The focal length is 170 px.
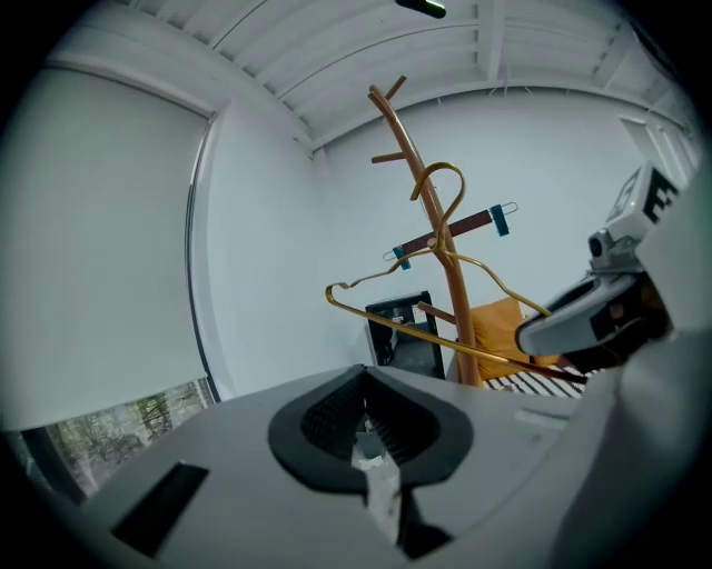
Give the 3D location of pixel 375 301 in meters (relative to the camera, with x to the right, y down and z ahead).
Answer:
(0.141, 0.148, 1.406)

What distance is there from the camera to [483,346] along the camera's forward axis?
93.1 cm

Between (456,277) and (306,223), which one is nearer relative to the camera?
(456,277)

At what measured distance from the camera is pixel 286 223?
1034 mm

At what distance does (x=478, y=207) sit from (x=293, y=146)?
171.1 cm

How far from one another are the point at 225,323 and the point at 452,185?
1.686 meters

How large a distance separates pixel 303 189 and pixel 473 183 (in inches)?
55.07

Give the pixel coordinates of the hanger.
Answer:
[447,343]

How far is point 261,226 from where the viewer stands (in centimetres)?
84.6

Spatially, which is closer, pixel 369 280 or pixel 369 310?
pixel 369 310

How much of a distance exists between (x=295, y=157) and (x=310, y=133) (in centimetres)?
53.7

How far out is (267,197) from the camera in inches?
35.99

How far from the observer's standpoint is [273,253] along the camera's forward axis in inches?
34.99

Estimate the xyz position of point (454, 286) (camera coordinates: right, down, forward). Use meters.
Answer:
(0.190, 0.004, 0.306)

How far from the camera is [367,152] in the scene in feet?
4.510

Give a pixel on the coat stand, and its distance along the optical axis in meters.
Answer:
(435, 209), 0.310 meters

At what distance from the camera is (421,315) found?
2.980ft

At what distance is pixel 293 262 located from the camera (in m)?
1.023

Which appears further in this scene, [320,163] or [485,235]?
[320,163]
